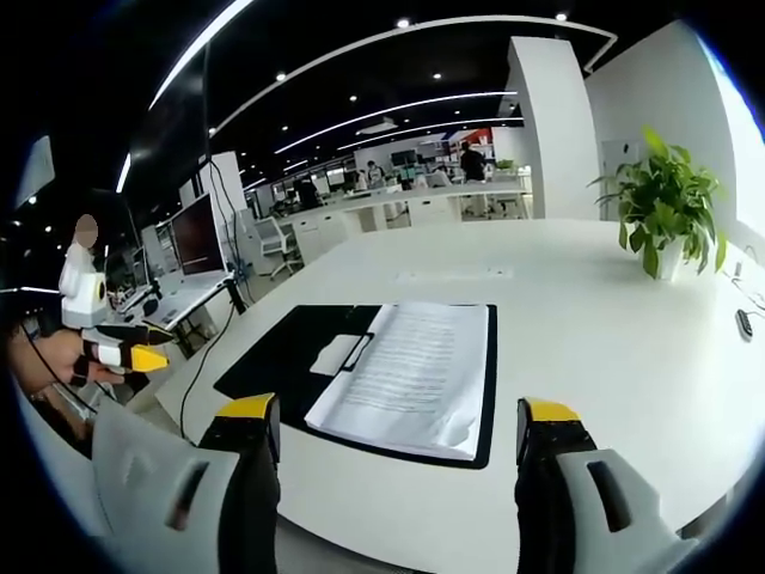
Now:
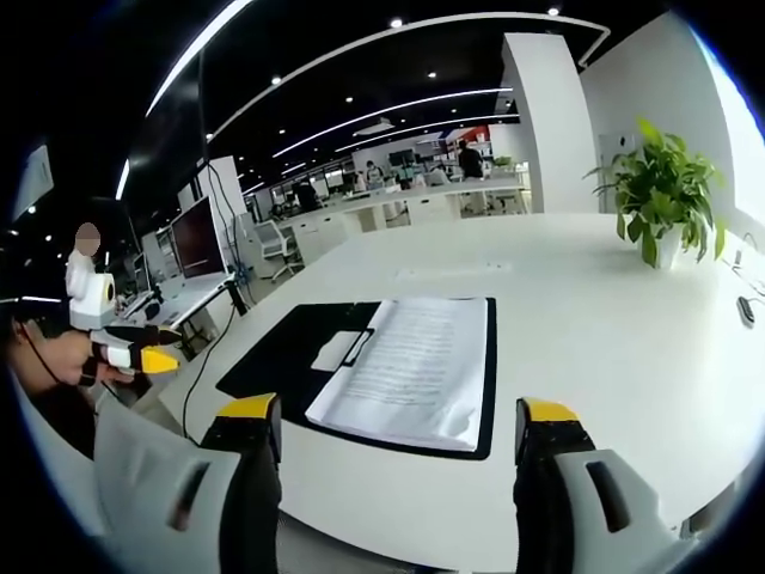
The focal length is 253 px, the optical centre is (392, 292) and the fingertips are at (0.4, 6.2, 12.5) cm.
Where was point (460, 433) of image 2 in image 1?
[459, 442]
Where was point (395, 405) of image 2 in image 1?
[394, 413]
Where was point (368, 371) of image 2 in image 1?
[368, 377]
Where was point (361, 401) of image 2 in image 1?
[361, 407]
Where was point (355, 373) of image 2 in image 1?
[355, 379]
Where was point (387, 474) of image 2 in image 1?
[387, 481]
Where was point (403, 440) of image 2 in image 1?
[403, 448]
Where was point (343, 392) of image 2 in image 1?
[343, 398]
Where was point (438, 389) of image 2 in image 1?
[438, 397]
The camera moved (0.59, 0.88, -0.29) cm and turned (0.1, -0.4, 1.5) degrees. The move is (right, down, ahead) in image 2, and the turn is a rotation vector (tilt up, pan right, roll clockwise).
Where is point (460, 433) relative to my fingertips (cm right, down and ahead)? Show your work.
In image 1: (459, 442)
Lens distortion: too large to triangulate
Depth by eye: about 22.3 cm
Right of the camera: about 6.9 cm
Down from the camera: about 14.4 cm
From the fingertips = (right, down, depth) - fingertips = (6.9, 14.4, 22.3) - (0.4, 6.2, 12.5) = (6.5, 8.2, 9.8) cm
Between the fingers? no
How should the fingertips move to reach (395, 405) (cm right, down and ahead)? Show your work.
In image 1: (394, 413)
Lens distortion: small
Without the rotation = (394, 413) rotated by (-0.1, 0.4, -1.5) degrees = (399, 413)
Disparity in y = 413 - 405 = 8 px, too small to triangulate
Depth by eye: about 28.0 cm
Right of the camera: about 0.3 cm
Down from the camera: about 13.5 cm
From the fingertips = (right, down, depth) - fingertips = (0.3, 13.5, 28.0) - (0.4, 6.2, 12.5) = (-0.1, 7.3, 15.5) cm
Between the fingers? no
